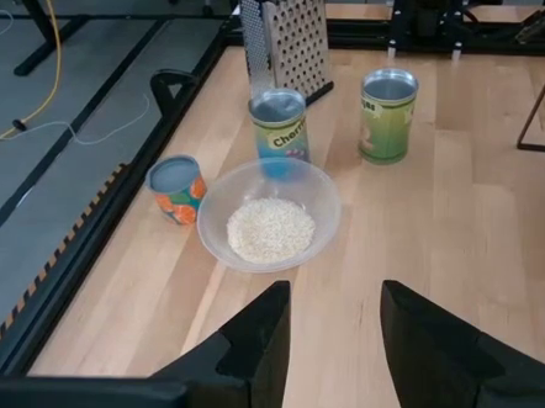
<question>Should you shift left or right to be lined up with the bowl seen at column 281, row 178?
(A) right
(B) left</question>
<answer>(B) left</answer>
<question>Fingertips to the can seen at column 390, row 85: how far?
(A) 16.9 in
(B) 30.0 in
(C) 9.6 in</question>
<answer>(A) 16.9 in</answer>
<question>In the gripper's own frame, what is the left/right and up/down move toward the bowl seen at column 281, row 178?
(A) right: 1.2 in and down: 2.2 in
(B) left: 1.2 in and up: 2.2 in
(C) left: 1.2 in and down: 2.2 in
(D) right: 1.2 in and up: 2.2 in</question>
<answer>(C) left: 1.2 in and down: 2.2 in</answer>
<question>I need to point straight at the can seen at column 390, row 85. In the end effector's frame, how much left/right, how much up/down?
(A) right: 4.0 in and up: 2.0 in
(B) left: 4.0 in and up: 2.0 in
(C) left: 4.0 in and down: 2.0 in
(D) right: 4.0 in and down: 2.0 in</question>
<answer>(A) right: 4.0 in and up: 2.0 in</answer>
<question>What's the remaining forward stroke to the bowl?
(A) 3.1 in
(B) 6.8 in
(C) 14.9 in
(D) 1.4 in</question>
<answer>(C) 14.9 in</answer>
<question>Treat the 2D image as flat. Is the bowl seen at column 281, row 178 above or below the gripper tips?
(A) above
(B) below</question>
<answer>(A) above</answer>
